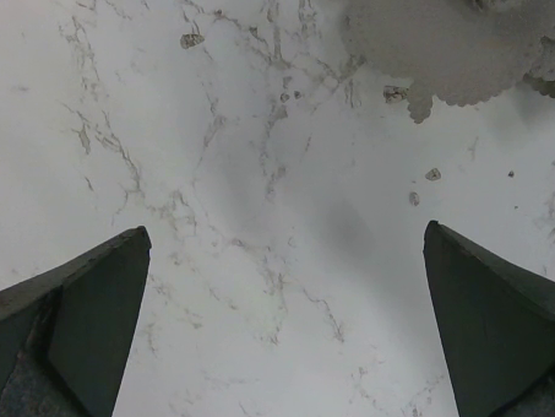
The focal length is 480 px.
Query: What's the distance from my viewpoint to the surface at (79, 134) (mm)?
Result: From the lens, the surface at (79, 134) is about 223 mm away.
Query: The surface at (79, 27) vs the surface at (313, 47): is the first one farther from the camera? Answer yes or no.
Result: Yes.
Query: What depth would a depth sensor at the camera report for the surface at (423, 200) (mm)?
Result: The distance between the lens and the surface at (423, 200) is 184 mm.
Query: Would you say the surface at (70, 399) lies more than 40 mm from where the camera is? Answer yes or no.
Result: Yes.
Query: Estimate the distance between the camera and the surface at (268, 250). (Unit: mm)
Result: The depth of the surface at (268, 250) is 212 mm.
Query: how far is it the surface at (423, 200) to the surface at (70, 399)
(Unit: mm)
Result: From the surface at (423, 200) to the surface at (70, 399) it is 136 mm.
